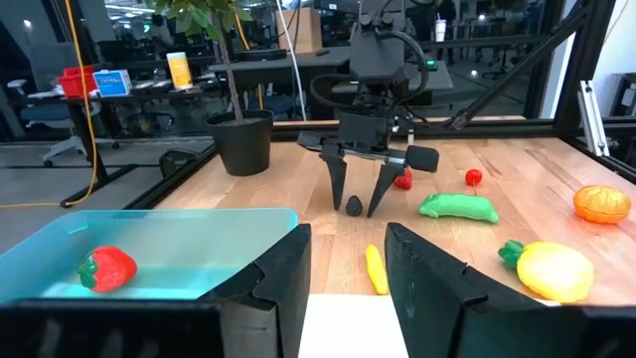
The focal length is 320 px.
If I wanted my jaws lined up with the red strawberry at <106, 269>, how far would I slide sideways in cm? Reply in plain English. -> The lateral shift required before the jaws line up with the red strawberry at <106, 269> is 21.8 centimetres to the left.
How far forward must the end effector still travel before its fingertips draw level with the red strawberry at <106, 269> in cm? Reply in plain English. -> Along the gripper's pointing direction, the red strawberry at <106, 269> lies ahead of the fingertips by 16.4 centimetres.
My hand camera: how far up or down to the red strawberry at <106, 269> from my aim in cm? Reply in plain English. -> On the wrist cam picture, the red strawberry at <106, 269> is away from where the fingers aim, vertically, by 13.0 centimetres down.
